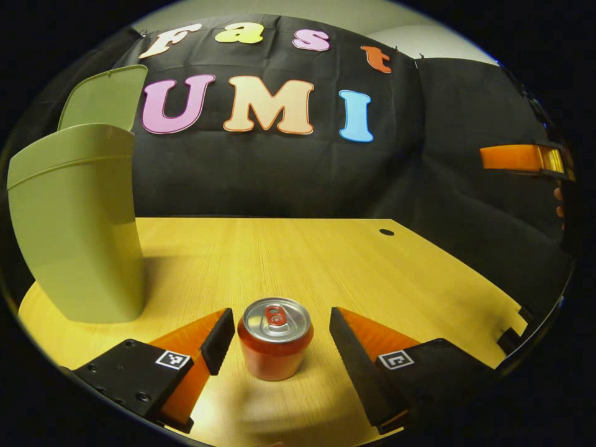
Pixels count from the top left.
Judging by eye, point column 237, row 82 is 53.1cm from the camera.
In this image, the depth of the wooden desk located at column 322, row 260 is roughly 40.6cm.
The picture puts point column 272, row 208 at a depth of 75.8cm.
